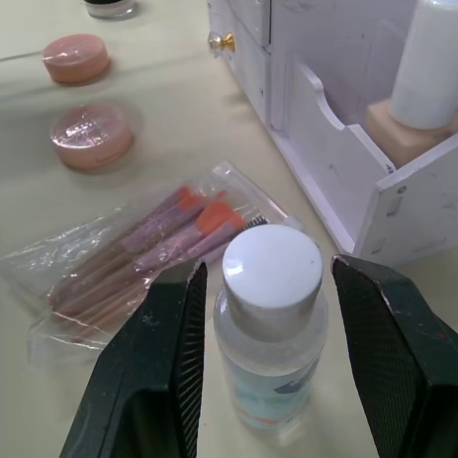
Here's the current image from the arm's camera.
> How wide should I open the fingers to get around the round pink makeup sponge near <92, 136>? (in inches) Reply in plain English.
Edge to edge, the round pink makeup sponge near <92, 136> spans 2.0 in.
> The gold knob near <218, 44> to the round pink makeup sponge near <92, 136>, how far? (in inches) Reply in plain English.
The direct distance between the gold knob near <218, 44> and the round pink makeup sponge near <92, 136> works out to 4.6 in.
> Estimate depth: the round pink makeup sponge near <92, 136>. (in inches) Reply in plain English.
Looking through the camera, the round pink makeup sponge near <92, 136> is about 10.3 in away.
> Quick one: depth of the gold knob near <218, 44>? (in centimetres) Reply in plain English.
From the viewpoint of this photo, the gold knob near <218, 44> is 29.0 cm away.
